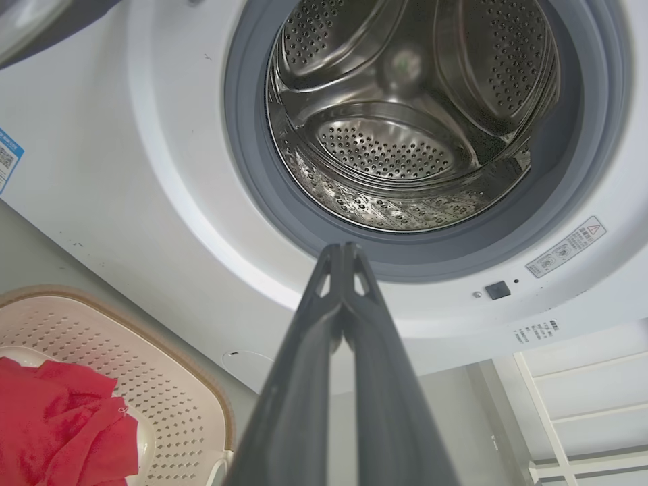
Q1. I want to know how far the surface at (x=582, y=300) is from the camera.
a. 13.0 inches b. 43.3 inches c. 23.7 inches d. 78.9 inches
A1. a.

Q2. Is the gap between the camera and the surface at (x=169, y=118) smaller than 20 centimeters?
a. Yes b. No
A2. b.

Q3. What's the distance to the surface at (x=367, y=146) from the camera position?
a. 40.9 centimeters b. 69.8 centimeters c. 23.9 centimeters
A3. b.

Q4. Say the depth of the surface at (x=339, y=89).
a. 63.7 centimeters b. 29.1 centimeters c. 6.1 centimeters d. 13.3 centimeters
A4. a.

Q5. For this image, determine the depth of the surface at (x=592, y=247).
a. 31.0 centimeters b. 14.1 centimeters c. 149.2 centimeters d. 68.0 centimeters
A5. a.

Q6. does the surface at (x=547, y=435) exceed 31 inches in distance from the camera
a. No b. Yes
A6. b.

